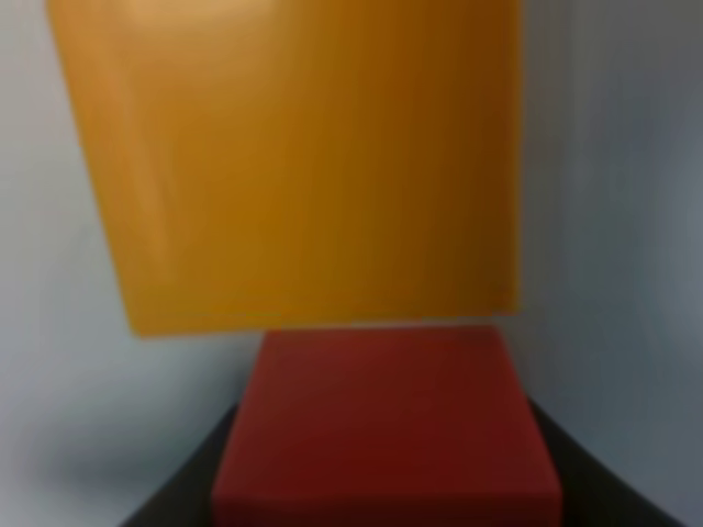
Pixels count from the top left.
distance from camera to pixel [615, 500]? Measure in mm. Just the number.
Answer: 104
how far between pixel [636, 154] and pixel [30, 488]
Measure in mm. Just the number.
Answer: 135
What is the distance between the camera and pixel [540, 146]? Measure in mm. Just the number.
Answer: 113
